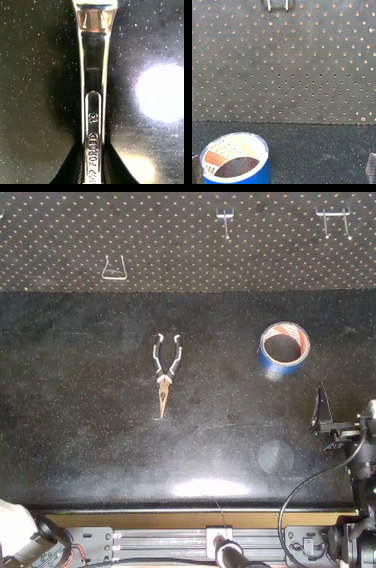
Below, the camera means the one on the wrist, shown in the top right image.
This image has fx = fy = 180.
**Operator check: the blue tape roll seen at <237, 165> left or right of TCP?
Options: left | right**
left

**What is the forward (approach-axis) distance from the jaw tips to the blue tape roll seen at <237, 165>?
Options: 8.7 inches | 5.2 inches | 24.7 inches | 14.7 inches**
5.2 inches

